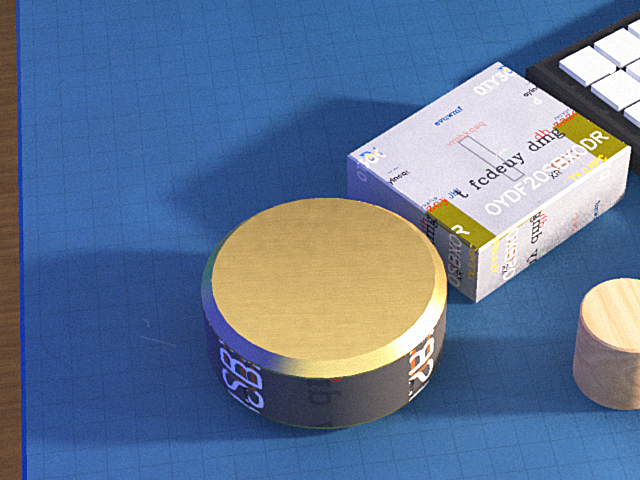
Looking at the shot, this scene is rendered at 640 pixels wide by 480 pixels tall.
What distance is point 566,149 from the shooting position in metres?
0.63

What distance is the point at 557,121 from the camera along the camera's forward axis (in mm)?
640

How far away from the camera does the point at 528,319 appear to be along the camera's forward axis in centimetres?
60.6

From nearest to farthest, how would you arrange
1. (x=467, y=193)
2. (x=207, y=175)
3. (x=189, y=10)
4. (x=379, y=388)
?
(x=379, y=388) → (x=467, y=193) → (x=207, y=175) → (x=189, y=10)

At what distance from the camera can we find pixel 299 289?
57.2 cm

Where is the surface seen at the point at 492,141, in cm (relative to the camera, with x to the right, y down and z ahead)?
(6.5, -3.7, 63.3)

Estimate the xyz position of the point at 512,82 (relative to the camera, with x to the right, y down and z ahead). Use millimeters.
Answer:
(75, -62, 656)

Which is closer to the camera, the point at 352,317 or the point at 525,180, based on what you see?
the point at 352,317

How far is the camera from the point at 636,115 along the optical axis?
65.7 cm

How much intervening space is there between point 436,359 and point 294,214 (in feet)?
0.24

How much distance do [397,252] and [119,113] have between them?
0.541ft

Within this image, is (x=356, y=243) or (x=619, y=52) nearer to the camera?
(x=356, y=243)

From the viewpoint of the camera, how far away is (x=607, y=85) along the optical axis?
67.0 centimetres

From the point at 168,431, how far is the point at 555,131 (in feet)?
0.61

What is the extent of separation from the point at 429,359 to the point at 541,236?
0.250 ft

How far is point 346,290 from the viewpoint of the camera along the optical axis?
1.874ft

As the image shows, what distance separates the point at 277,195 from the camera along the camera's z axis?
65.5 centimetres

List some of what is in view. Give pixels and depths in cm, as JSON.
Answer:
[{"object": "can", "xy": [324, 312], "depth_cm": 56.4}]
